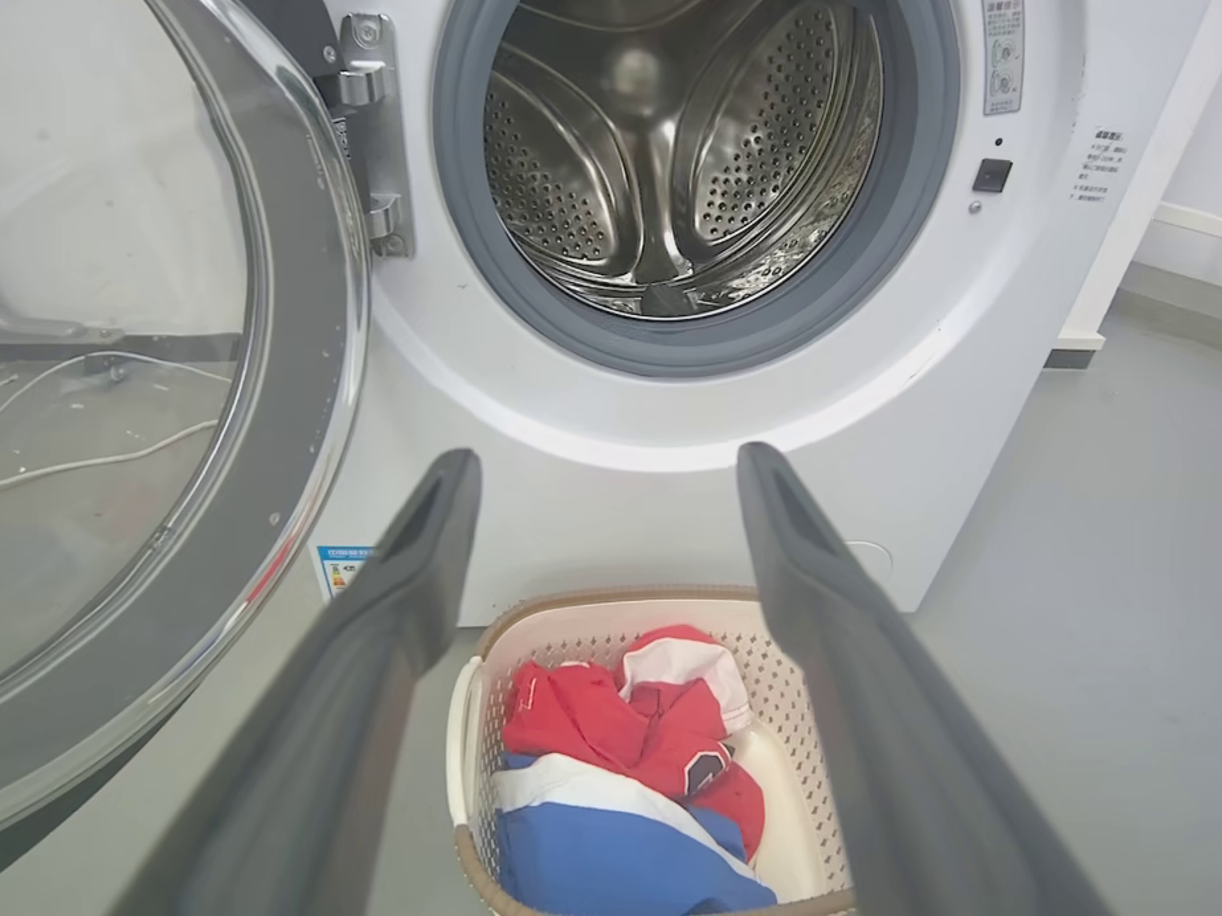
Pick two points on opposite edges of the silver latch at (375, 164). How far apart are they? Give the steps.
Physical size ≈ 14.0 cm
Endpoints: (362, 14), (383, 254)
Size in pixels = √((383 - 362)² + (254 - 14)²) = 241 px
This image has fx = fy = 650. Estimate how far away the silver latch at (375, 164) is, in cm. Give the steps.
Distance = focal length · physical size / size in pixels = 650 · 14.0 / 241 = 37.8 cm
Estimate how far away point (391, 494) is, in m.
0.533
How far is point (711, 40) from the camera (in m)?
0.709
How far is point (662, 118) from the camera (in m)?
0.759
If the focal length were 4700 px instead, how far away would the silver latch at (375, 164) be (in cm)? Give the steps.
Distance = focal length · physical size / size in pixels = 4700 · 14.0 / 241 = 273.0 cm
